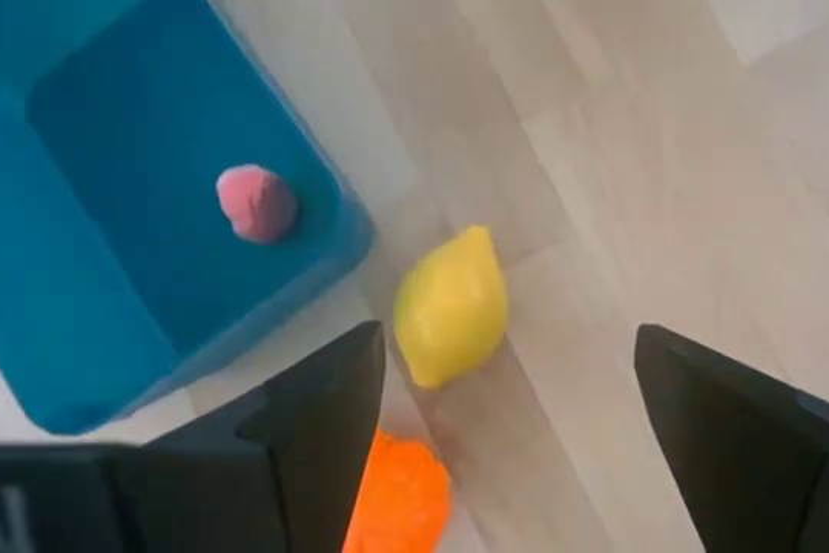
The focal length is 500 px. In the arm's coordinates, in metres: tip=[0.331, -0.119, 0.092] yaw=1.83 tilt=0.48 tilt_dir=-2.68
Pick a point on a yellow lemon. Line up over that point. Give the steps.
Yellow lemon: at (452, 304)
Spot straight below the gripper: (514, 347)
Error right in the picture ≈ -0.022 m
Error up in the picture ≈ 0.016 m
Picture right, in the arm's axes = (cos(yaw), sin(yaw)) = (cos(1.83), sin(1.83)) = (-0.256, 0.967)
Picture up, in the arm's axes = (-sin(yaw), cos(yaw)) = (-0.967, -0.256)
Move = error right × picture right + error up × picture up = -0.022 × (-0.256, 0.967) + 0.016 × (-0.967, -0.256) = (-0.010, -0.025) m
New position = tip + move = (0.331, -0.119) + (-0.010, -0.025) = (0.321, -0.144) m
Length of the move = √((-0.010)² + (-0.025)²) = 0.027 m
Lined up to begin with (within 0.02 m)? 0.027 ≥ 0.02, so no
